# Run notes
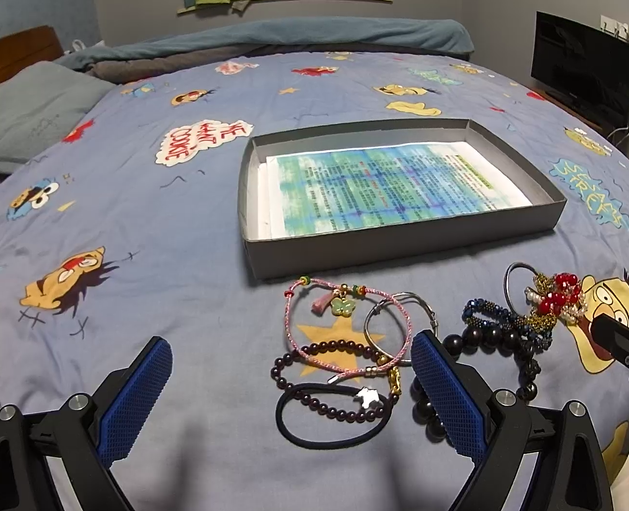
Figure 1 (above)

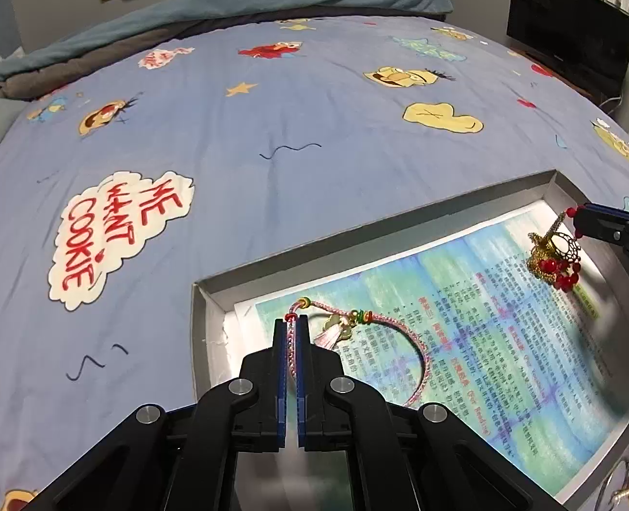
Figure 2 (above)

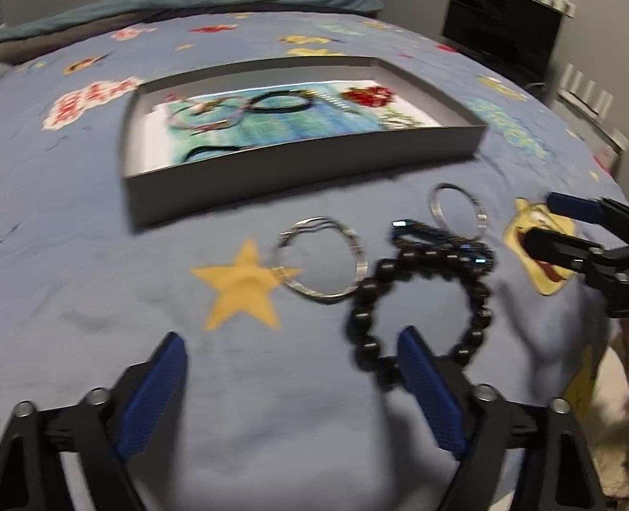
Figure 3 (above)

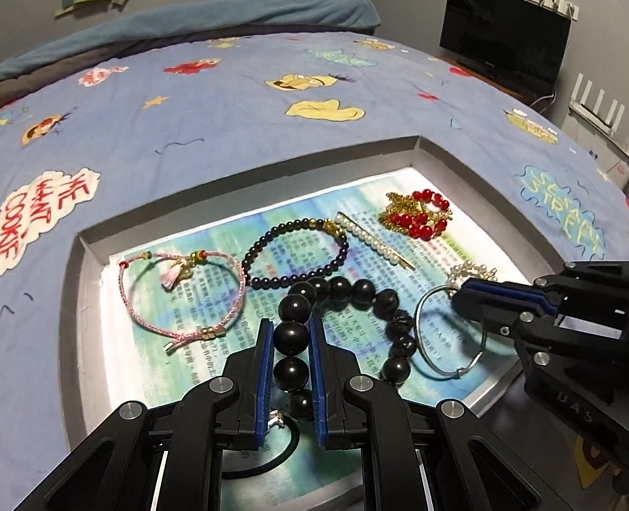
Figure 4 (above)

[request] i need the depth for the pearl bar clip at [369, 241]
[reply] It's 200 millimetres away.
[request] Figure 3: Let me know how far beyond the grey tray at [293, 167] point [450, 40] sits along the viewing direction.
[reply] About 1146 millimetres.
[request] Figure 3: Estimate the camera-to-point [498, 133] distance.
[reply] The depth is 317 millimetres.
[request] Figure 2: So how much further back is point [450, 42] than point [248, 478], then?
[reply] 442 millimetres.
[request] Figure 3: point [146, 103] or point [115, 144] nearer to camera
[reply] Going with point [115, 144].
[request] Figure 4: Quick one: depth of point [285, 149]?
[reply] About 282 millimetres from the camera.
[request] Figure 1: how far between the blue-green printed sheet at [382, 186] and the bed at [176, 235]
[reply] Roughly 204 millimetres.
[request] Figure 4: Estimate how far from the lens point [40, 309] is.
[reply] 143 millimetres, roughly.
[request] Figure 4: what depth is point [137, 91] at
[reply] Estimated at 415 millimetres.
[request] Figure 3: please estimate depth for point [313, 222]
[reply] Looks like 170 millimetres.
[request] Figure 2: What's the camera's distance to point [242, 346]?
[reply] Looks like 156 millimetres.
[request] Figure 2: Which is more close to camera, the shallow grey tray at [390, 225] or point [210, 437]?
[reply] Point [210, 437], it seems.
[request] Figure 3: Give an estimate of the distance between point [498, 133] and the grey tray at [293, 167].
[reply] About 317 millimetres.
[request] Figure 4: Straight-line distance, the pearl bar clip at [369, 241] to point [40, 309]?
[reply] Straight line: 243 millimetres.
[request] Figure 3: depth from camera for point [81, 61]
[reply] 418 millimetres or so.
